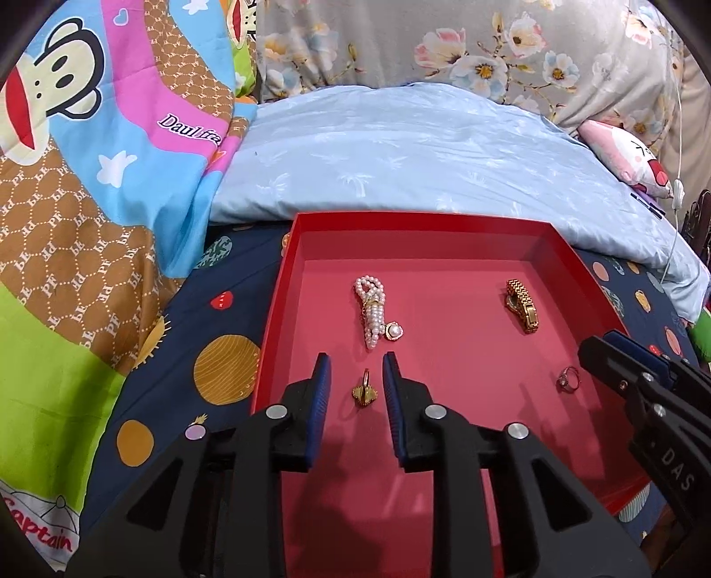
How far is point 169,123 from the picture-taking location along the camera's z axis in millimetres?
282

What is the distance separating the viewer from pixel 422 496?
4.43 inches

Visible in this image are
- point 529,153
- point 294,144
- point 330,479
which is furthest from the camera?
point 529,153

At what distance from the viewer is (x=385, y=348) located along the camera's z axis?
18.0 cm

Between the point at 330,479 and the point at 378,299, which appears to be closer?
the point at 330,479

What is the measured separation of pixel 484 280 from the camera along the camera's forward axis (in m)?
0.224

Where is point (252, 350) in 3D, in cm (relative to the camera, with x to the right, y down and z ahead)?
(-7.2, 4.3, 17.7)

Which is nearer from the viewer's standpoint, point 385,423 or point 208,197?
point 385,423

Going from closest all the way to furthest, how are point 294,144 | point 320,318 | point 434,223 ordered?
point 320,318, point 434,223, point 294,144

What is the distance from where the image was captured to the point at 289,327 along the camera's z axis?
17.6 cm

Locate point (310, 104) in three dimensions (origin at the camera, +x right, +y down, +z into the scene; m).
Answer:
(-0.118, -0.484, 0.596)

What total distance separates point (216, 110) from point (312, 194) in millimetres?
300

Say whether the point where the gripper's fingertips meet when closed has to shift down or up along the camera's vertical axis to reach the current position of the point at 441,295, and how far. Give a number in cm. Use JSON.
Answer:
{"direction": "up", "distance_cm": 3.0}

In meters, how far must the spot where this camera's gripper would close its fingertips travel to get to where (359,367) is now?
0.042

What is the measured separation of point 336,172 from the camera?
290 mm

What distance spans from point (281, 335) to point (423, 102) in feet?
2.843

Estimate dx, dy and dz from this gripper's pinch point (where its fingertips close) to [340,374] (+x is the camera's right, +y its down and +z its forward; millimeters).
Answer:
(-9, 19, 36)

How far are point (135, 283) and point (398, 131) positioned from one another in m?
0.458

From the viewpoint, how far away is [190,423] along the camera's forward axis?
0.137 meters

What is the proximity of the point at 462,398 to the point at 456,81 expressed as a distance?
3.434 feet

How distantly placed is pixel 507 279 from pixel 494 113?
80.5cm

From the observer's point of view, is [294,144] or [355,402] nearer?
[355,402]

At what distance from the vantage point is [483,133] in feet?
1.626

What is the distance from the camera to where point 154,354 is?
170 millimetres

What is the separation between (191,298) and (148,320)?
1.87 inches

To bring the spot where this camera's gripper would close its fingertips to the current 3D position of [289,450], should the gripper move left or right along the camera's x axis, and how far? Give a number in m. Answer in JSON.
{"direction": "left", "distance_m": 0.017}

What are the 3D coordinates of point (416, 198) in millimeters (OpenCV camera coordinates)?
(60, -88, 255)
